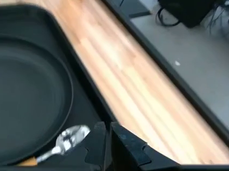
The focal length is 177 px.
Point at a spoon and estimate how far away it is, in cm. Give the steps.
Position in the image: (67, 139)
Edge pixels: (41, 162), (86, 125)
Apparent size = sqrt((86 - 41)^2 + (162 - 125)^2) = 58 px
Physical size ≈ 9.3 cm
Distance from the camera = focal length * physical size / apparent size = 177 * 9.3 / 58 = 28.4 cm
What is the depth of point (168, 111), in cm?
39.5
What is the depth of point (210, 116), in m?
0.400
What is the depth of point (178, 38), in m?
2.048
